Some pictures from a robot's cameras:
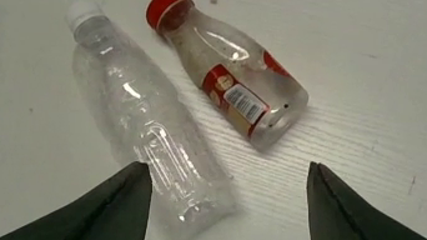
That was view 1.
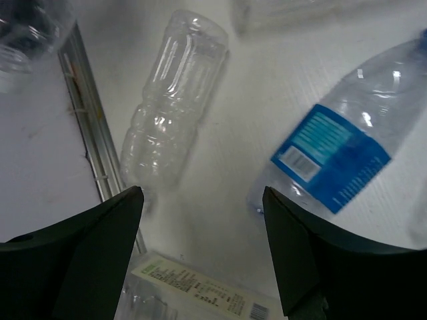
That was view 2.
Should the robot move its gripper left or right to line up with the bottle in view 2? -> right
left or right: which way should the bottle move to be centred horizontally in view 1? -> right
